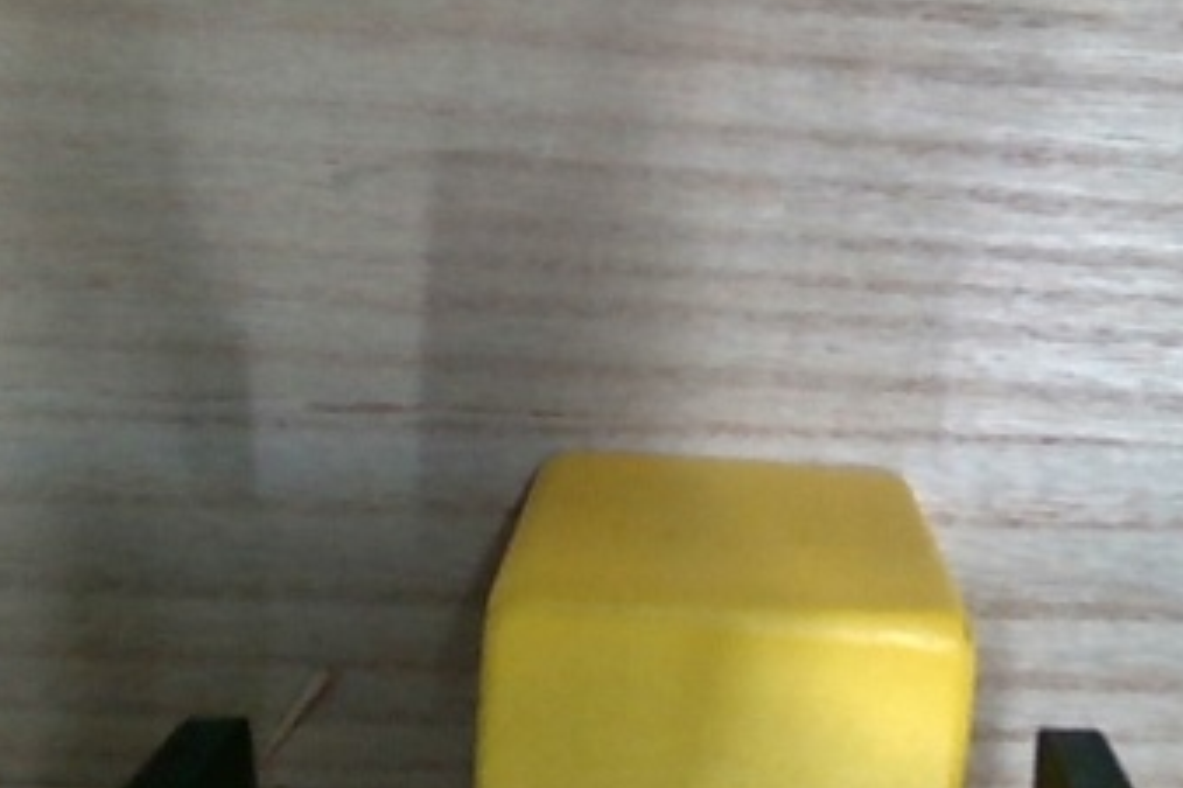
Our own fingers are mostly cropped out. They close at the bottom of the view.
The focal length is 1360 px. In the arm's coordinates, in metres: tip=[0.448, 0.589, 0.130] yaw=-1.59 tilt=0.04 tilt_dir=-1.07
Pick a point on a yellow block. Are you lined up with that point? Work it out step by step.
Yellow block: pixel (726, 653)
Spot straight below the gripper: (658, 764)
Offset right in the image ≈ 0.008 m
Offset up in the image ≈ 0.024 m
Image right, in the arm's axes = (cos(yaw), sin(yaw)) = (cos(-1.59), sin(-1.59)) = (-0.019, -1.000)
Image up, in the arm's axes = (-sin(yaw), cos(yaw)) = (1.000, -0.019)
Move = offset right × image right + offset up × image up = 0.008 × (-0.019, -1.000) + 0.024 × (1.000, -0.019) = (0.024, -0.008) m
Goal = tip + move = (0.448, 0.589) + (0.024, -0.008) = (0.472, 0.581) m
Distance to move = √(0.024² + (-0.008)²) = 0.025 m
Lined up (within 0.02 m)? 0.025 ≥ 0.02, so no
